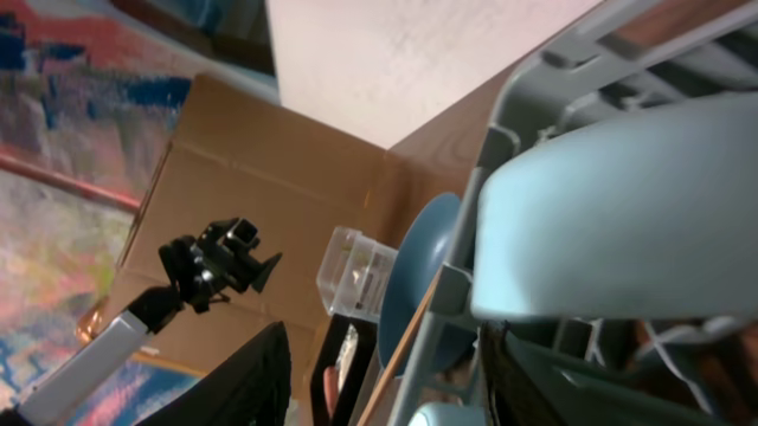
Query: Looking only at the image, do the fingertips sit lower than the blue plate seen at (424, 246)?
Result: yes
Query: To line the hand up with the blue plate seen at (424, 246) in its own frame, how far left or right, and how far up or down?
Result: right: 0.060 metres, down: 0.172 metres
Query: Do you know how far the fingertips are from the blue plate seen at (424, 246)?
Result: approximately 0.398 metres
